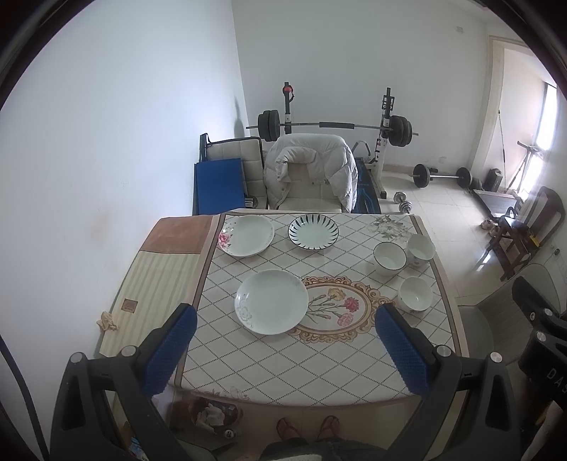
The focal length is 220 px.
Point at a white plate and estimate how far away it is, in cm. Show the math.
Location: (272, 300)
Edge pixels: (234, 302), (308, 302)
Apparent span = 308 - 234 = 74 px
Real span ≈ 20.9 cm
Depth = focal length · real span / apparent span = 220 · 20.9 / 74 = 62.1 cm
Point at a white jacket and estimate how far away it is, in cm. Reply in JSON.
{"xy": [327, 157], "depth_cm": 119.3}
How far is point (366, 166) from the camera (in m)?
2.222
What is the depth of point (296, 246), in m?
0.750
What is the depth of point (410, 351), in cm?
7.9
